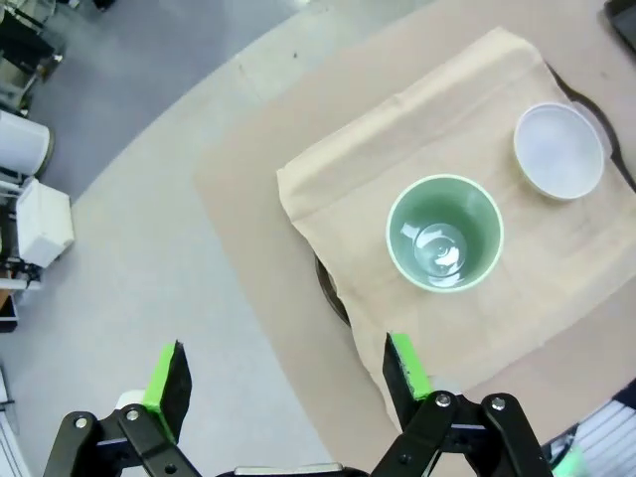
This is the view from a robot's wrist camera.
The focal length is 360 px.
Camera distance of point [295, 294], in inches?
18.0
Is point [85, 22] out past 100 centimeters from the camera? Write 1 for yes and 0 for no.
1
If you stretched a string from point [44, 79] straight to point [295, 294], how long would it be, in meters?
3.286
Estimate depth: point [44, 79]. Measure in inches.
89.5
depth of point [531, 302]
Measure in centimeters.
35.1
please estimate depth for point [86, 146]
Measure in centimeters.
189.7
